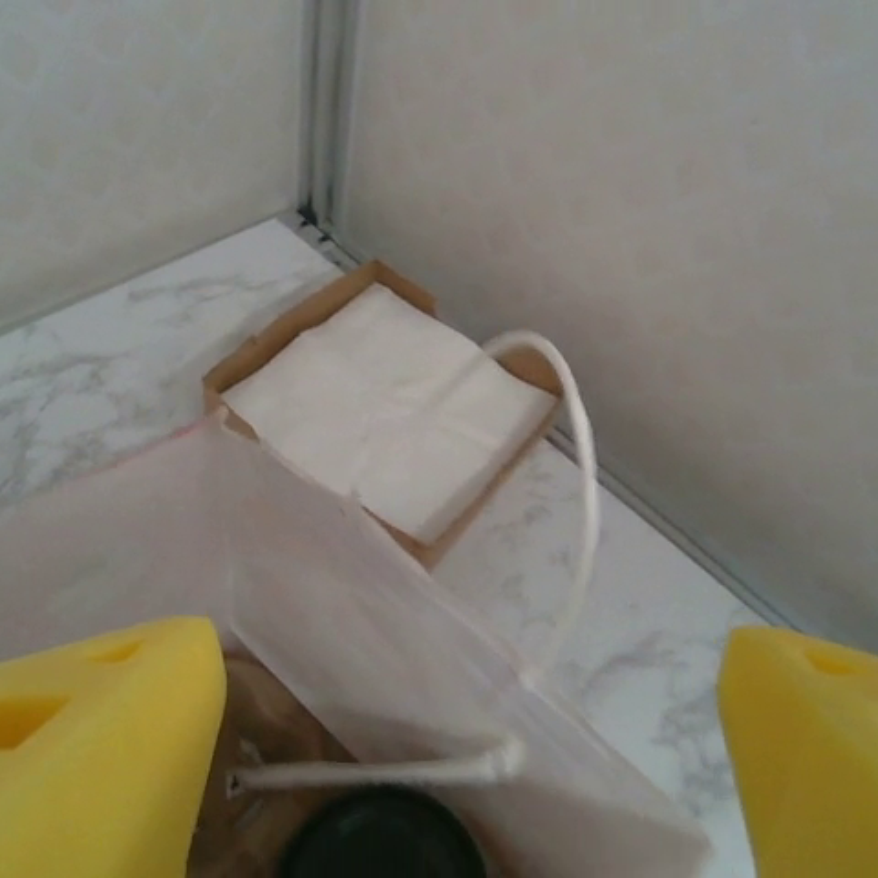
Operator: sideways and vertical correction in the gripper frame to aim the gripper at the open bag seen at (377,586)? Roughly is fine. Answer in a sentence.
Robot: To line the gripper up with the open bag seen at (377,586) in its own frame, it should move 0.03 metres to the left and 0.10 metres down.
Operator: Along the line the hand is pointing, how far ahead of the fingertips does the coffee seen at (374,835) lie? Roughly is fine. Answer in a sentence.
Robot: The axial distance from the jaws to the coffee seen at (374,835) is 0.10 metres.
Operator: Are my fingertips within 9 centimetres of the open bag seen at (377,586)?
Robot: nope
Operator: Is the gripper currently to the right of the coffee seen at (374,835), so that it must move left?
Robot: yep
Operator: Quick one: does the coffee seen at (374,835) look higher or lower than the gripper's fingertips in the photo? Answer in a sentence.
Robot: The coffee seen at (374,835) is lower in the photo.
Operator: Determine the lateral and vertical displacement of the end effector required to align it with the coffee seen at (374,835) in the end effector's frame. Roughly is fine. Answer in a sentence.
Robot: Aligning the claw with the coffee seen at (374,835) in the end effector's frame takes 0.04 metres to the left and 0.21 metres down.
